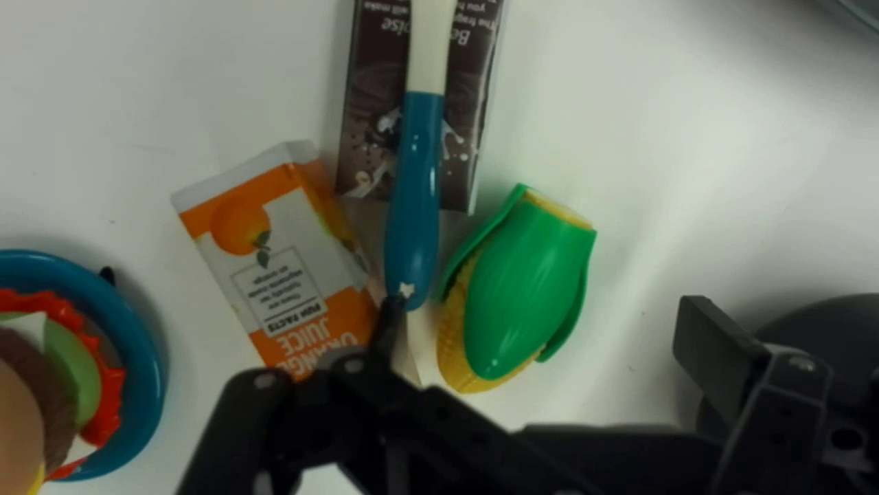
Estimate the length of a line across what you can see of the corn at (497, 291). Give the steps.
Physical size ≈ 4.5 cm
Opposite edges: (448, 264), (571, 332)
Apparent size = √((571 − 448)² + (332 − 264)²) = 141 px
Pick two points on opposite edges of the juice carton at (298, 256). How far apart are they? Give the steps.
Physical size ≈ 4.1 cm
Opposite edges: (222, 292), (350, 233)
Apparent size = √((350 − 222)² + (292 − 233)²) = 141 px
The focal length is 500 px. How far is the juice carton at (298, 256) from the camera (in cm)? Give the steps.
Distance = focal length × physical size / apparent size = 500 × 4.1 / 141 = 14.5 cm
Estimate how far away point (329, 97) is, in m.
0.180
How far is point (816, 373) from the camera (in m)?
0.111
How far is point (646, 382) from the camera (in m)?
0.207
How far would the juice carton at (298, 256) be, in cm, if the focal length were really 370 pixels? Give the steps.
Distance = focal length × physical size / apparent size = 370 × 4.1 / 141 = 10.8 cm
